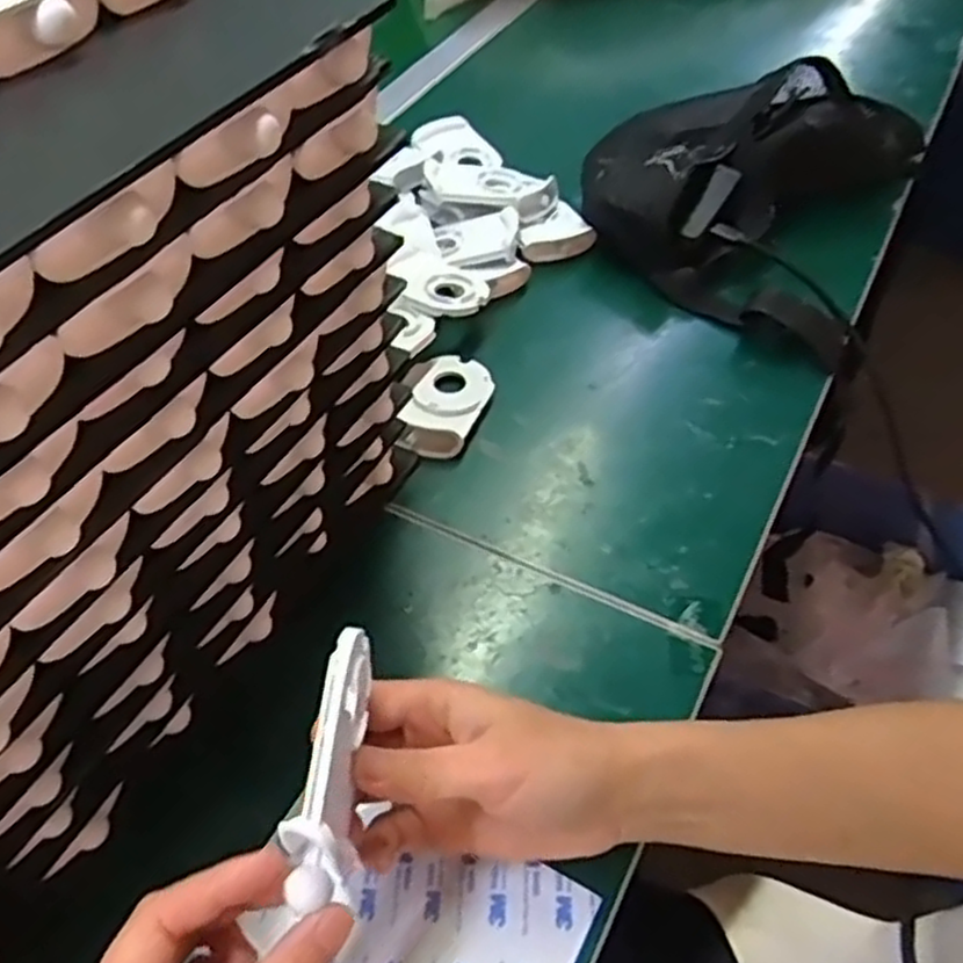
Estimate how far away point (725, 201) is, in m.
0.597
